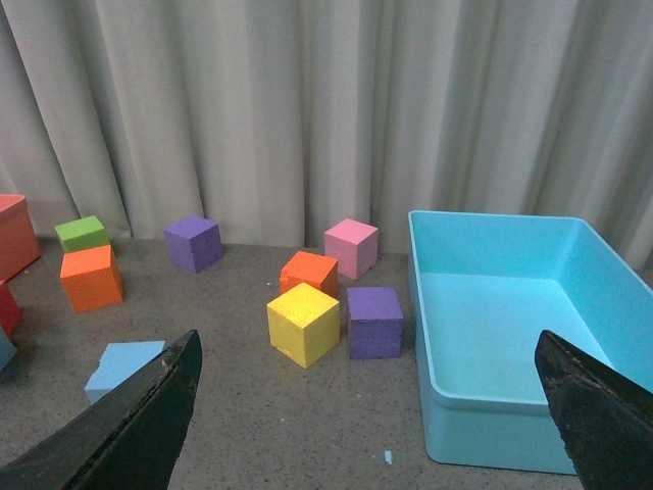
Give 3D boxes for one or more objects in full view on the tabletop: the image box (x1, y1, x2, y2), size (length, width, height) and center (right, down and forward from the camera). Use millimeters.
yellow cube: [267, 283, 340, 369]; [59, 59, 64]; [-25, 96, 467] mm
purple cube: [347, 287, 404, 359]; [60, 54, 63]; [53, 93, 471] mm

